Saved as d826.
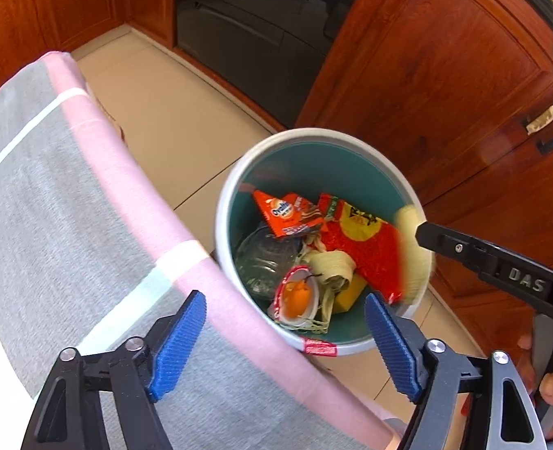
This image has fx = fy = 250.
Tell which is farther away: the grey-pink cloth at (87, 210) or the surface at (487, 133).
surface at (487, 133)
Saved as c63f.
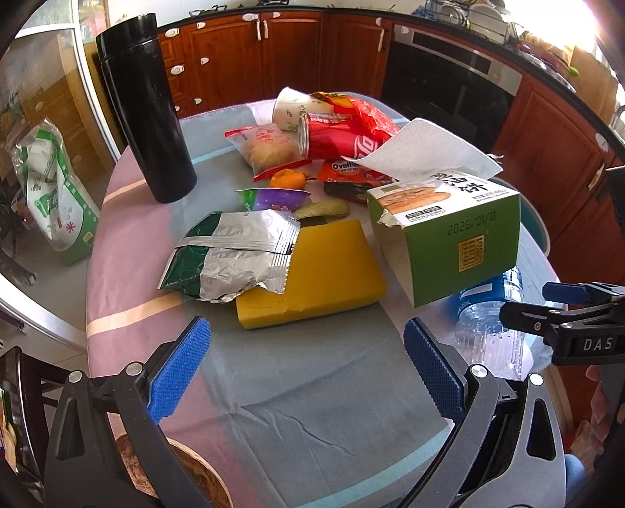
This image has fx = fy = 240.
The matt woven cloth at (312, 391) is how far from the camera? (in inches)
6.2
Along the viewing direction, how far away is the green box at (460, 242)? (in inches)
5.0
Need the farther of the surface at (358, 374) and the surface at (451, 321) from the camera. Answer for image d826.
surface at (451, 321)
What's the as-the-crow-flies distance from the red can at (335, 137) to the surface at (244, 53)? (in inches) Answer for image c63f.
48.0
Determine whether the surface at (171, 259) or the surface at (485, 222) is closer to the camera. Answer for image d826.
surface at (171, 259)
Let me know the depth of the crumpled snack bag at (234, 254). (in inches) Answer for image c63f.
6.7
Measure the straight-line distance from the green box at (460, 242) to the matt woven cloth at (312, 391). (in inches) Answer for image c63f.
5.7
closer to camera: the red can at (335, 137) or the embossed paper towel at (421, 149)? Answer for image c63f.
embossed paper towel
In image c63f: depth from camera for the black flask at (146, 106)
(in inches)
6.3
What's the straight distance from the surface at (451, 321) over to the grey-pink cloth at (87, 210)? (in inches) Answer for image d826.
40.9
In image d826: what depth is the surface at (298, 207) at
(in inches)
12.8
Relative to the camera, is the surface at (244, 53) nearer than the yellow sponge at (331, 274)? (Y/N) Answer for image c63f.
N.
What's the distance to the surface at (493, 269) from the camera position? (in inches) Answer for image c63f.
5.3
